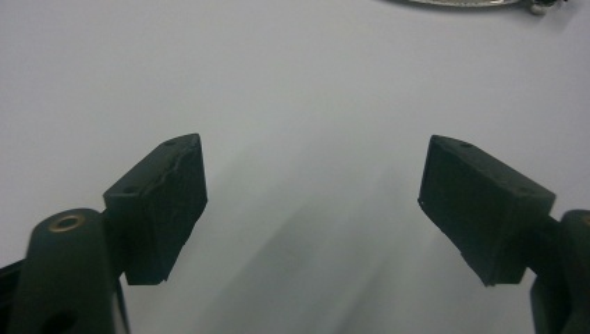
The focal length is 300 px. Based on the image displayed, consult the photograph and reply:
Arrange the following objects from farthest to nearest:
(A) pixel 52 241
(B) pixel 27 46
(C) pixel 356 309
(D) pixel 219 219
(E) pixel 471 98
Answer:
(B) pixel 27 46 → (E) pixel 471 98 → (D) pixel 219 219 → (C) pixel 356 309 → (A) pixel 52 241

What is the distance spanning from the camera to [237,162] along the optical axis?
0.490ft

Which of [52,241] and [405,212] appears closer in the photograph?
[52,241]

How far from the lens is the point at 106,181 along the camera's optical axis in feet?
0.49

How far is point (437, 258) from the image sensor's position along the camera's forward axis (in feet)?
0.38

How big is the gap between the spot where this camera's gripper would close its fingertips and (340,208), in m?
0.04

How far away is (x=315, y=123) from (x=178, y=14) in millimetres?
154

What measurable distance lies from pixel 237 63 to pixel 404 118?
4.24 inches

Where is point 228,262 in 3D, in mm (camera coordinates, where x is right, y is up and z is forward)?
(-27, -39, 123)

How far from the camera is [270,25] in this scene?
8.25 inches

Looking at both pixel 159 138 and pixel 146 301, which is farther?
pixel 159 138

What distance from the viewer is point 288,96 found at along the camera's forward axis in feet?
0.56

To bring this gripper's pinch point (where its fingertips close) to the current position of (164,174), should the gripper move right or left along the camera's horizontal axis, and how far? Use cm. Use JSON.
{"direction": "left", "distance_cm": 3.9}

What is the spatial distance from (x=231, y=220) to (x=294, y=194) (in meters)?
0.03

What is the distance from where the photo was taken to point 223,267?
0.12m

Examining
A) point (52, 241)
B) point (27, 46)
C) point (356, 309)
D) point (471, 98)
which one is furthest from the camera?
point (27, 46)

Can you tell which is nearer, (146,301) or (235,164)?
(146,301)

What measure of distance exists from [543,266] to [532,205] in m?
0.01

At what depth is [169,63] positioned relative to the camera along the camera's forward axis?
0.20 meters

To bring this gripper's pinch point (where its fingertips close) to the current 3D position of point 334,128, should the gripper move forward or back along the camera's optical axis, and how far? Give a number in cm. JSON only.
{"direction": "forward", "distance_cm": 4.7}

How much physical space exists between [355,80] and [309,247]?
0.329ft

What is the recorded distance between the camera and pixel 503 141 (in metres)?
0.14

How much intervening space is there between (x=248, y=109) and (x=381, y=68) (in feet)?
0.27

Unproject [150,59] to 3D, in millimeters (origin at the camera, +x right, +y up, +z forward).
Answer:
(-97, 73, 203)

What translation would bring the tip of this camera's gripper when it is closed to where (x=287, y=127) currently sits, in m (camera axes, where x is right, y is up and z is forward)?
(-0.009, 0.016, 0.051)

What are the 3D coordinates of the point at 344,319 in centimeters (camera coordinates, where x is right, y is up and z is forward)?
(1.8, -5.4, 10.7)

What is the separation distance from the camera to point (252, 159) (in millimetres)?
149
